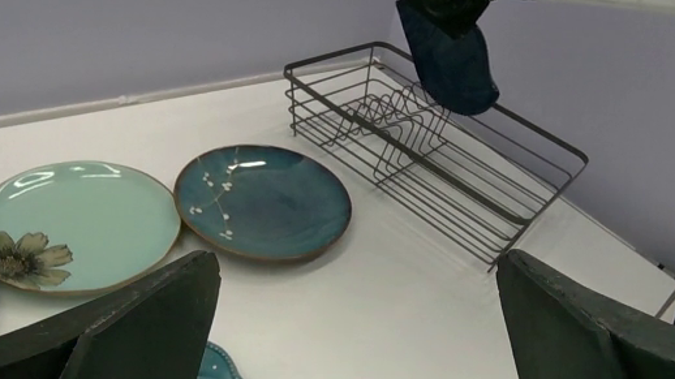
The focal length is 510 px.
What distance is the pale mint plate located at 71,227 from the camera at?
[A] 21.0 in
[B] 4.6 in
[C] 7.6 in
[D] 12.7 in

A

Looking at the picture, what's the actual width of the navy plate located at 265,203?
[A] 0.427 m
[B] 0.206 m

B

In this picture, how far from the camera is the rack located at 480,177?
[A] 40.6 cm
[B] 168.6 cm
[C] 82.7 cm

C

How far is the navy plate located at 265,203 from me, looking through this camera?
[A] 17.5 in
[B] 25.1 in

B

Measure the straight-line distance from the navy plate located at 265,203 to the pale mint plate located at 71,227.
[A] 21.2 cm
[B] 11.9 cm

A

